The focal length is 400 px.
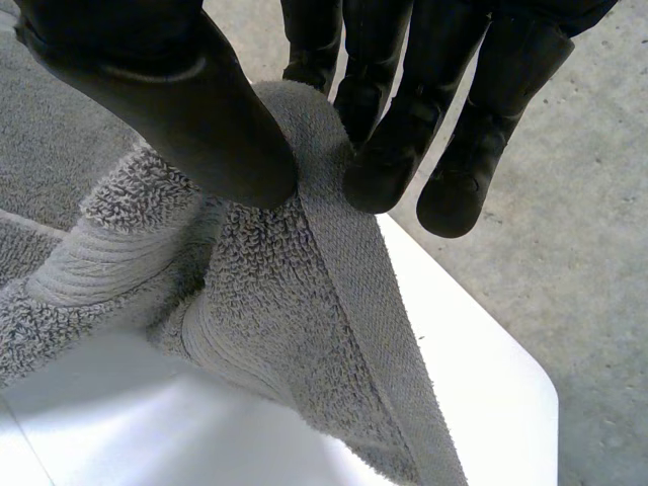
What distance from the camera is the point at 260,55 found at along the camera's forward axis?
71.4 centimetres

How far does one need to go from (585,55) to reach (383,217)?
0.33m

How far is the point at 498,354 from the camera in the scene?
0.53 metres

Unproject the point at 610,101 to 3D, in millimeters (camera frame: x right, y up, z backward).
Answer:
(348, 166, -474)

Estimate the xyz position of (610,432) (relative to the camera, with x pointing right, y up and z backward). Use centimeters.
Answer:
(40.2, -26.8, -54.9)

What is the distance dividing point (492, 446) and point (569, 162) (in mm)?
358

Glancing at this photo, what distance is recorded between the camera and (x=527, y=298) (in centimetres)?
56.9

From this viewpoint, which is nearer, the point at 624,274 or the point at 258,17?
the point at 624,274

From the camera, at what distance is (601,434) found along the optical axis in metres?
0.56

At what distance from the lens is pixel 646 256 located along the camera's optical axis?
488 mm

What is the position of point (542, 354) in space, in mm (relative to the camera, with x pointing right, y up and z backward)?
(321, -167, -573)

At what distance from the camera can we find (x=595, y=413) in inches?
21.78

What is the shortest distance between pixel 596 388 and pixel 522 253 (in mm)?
210

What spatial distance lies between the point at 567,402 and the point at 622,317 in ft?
0.49

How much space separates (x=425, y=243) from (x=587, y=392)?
0.30m

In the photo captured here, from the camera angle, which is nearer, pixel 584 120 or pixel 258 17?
pixel 584 120

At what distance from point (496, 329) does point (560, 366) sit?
0.10 m

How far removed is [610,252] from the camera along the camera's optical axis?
0.51m

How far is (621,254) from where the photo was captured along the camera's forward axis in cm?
50.1

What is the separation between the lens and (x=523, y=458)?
418mm
